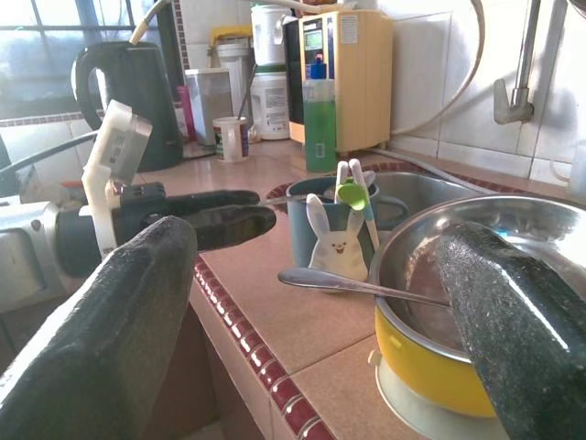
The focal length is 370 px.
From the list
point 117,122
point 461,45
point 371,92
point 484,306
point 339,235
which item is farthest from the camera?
point 371,92

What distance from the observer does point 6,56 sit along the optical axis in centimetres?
107.3

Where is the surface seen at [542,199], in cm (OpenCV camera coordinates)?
(17.0, -1.0, 25.1)

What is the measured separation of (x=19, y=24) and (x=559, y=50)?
1345 mm

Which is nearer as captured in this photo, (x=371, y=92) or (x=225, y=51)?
(x=371, y=92)

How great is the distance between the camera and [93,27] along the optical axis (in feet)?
3.809

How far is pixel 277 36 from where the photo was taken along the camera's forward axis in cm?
93.7

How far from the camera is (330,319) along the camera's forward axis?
1.040 feet

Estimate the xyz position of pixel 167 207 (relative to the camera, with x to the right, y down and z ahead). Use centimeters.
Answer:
(-9.0, -0.5, 26.0)

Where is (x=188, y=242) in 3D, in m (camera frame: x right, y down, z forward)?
(-0.027, 0.007, 0.093)

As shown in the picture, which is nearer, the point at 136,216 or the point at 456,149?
the point at 136,216

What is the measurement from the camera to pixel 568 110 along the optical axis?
0.558m

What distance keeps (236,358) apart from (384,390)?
13.1 centimetres

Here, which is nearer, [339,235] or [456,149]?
[339,235]

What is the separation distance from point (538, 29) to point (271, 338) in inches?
24.11

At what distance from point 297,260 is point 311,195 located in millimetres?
76

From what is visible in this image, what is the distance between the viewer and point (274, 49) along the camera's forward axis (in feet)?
3.154

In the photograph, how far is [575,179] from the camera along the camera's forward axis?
51.6cm

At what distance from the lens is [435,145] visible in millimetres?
779

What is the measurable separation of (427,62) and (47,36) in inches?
43.74

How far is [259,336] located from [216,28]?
1094mm

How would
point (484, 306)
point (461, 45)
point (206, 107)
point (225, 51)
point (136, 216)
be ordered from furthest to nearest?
point (225, 51) > point (206, 107) > point (461, 45) > point (136, 216) > point (484, 306)

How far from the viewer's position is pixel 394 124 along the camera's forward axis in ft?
2.829
